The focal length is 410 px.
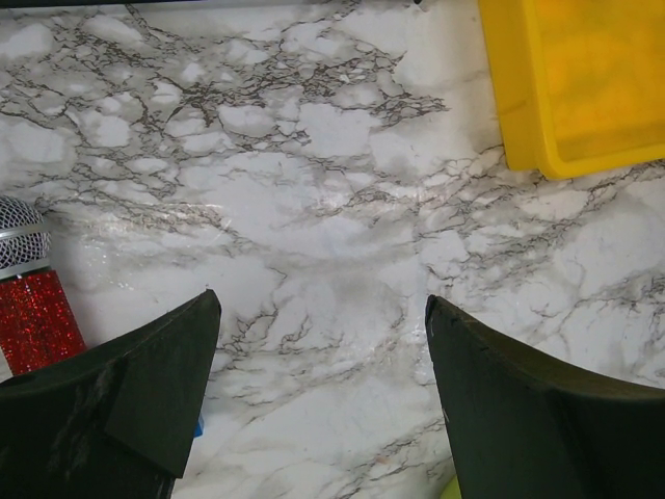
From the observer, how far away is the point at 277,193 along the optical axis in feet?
0.997

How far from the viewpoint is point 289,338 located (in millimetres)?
309

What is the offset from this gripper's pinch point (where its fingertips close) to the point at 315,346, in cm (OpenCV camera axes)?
(-0.9, 5.2, 16.6)

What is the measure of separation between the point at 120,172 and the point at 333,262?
0.535ft

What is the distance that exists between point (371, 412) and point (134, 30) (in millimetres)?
330

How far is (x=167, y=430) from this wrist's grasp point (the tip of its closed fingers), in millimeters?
63

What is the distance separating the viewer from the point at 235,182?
29.6 cm

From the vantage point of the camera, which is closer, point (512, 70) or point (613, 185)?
point (512, 70)

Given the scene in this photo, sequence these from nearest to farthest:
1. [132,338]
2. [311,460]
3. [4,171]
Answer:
[132,338]
[4,171]
[311,460]

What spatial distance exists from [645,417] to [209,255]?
0.278 metres

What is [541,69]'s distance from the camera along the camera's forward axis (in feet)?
0.951

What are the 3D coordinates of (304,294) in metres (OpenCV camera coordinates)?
(-0.023, 0.031, 0.311)

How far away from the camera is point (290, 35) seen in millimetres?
303

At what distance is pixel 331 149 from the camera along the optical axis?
1.029 ft

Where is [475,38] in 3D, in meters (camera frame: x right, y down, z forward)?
(0.119, -0.183, 0.343)

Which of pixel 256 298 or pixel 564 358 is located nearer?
pixel 256 298

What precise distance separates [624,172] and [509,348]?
15.61 inches

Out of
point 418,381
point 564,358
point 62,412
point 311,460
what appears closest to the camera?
point 62,412

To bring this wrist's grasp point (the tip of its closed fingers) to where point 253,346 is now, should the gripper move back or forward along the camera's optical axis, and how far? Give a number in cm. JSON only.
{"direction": "forward", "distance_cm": 15.3}

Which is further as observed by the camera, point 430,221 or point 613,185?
point 613,185

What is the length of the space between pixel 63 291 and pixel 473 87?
0.350 metres

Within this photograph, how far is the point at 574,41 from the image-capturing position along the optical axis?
1.208 ft

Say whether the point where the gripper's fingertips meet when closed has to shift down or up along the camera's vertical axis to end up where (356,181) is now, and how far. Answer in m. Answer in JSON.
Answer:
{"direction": "up", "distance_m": 0.076}

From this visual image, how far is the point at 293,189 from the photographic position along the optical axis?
0.307m

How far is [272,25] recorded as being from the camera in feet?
0.981

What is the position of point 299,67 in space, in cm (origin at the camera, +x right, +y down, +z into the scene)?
(-2.7, -14.1, 30.5)

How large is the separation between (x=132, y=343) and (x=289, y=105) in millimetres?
246
